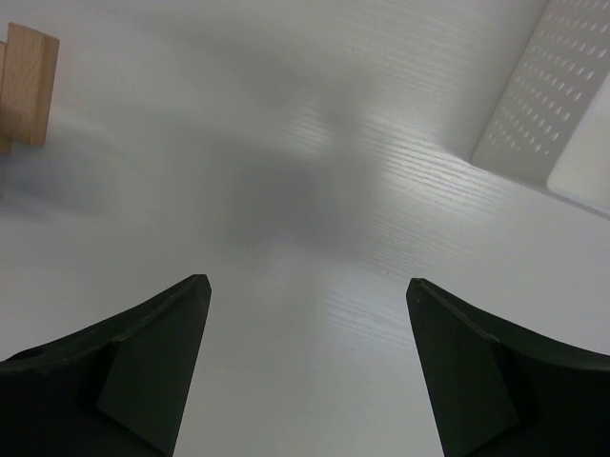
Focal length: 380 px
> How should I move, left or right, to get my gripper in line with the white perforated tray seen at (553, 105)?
right
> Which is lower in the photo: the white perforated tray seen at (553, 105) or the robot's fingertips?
the robot's fingertips
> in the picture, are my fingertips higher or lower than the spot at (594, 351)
higher
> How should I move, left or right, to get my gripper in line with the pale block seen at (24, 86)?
left
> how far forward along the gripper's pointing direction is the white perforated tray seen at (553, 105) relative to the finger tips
0.082 m
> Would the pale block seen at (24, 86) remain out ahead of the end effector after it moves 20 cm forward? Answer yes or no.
no
